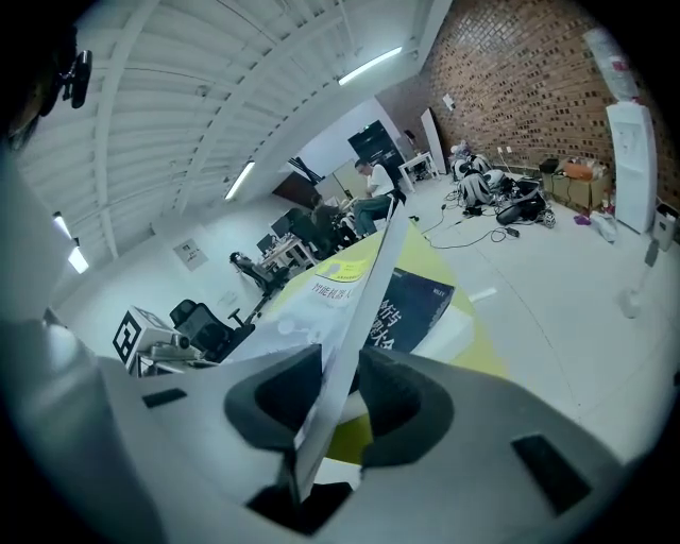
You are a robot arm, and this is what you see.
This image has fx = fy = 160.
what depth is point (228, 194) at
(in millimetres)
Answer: In this image, the depth of point (228, 194) is roughly 3126 millimetres.
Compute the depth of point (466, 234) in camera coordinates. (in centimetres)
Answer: Relative to the camera, point (466, 234) sits at a depth of 138.6 centimetres.
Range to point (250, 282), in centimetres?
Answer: The depth of point (250, 282) is 355.2 centimetres.
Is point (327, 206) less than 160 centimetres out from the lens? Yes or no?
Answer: No.
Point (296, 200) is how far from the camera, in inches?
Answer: Looking through the camera, point (296, 200) is about 193.6 inches away.
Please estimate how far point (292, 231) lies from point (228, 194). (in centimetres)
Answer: As the crow flies, point (292, 231) to point (228, 194) is 239.8 centimetres.
